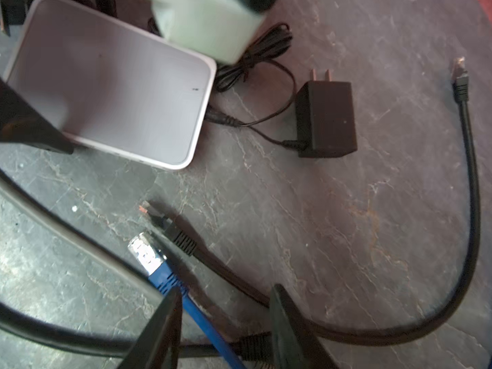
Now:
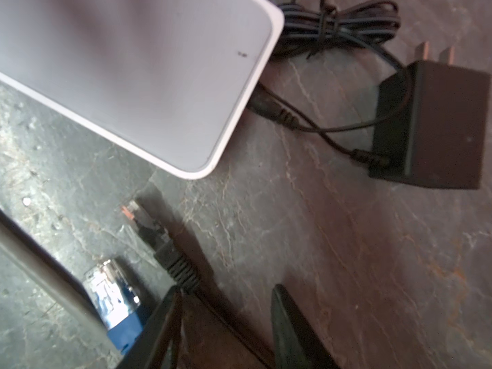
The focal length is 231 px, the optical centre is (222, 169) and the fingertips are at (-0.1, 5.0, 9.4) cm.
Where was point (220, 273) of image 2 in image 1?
[211, 236]
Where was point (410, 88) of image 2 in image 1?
[307, 98]
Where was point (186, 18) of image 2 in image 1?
[160, 75]
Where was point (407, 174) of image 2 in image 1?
[314, 149]
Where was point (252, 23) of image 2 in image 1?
[197, 69]
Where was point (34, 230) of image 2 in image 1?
[82, 226]
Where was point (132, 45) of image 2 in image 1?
[126, 94]
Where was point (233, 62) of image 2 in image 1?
[190, 95]
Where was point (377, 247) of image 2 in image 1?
[313, 203]
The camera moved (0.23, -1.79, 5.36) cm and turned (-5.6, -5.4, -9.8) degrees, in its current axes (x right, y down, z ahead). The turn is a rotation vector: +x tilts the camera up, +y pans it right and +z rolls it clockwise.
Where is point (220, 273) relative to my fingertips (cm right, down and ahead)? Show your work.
Same point in image 1: (211, 236)
Lens distortion: small
With the camera's turn undone = (211, 236) rotated by (5.6, 5.4, 9.8) degrees = (224, 211)
Parallax in y = 211 - 273 = -62 px
Pixels from centre = 211 - 169 = 42 px
Depth = (focal length · move down - pixels from centre · move ahead) / parallax = (231 · (-1.79) - 42 · 5.36) / (-62) = (-413.49 - 225.12) / (-62) = -638.61 / (-62) = 10.3 cm
Right of the camera ≈ -0.1 cm
Down from the camera ≈ 4.4 cm
Offset = (right, down, depth) - fingertips = (-0.1, 4.4, 10.3) - (-0.1, 5.0, 9.4) = (0.0, -0.6, 0.9) cm
Would closing now pinch that exact spot? maybe
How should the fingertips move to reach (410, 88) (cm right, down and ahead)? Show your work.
Same point in image 1: (307, 98)
Lens distortion: small
With the camera's turn undone = (307, 98) rotated by (5.6, 5.4, 9.8) degrees = (350, 88)
Parallax in x = 350 - 410 = -60 px
Pixels from centre = 350 - 222 = 128 px
Depth = (focal length · move right - pixels from centre · move ahead) / parallax = (231 · 0.23 - 128 · 5.36) / (-60) = (53.13 - 686.08) / (-60) = -632.95 / (-60) = 10.5 cm
Right of the camera ≈ 8.6 cm
Down from the camera ≈ -3.5 cm
Offset = (right, down, depth) - fingertips = (8.6, -3.5, 10.5) - (-0.1, 5.0, 9.4) = (8.7, -8.5, 1.1) cm
Would closing now pinch that exact spot? no
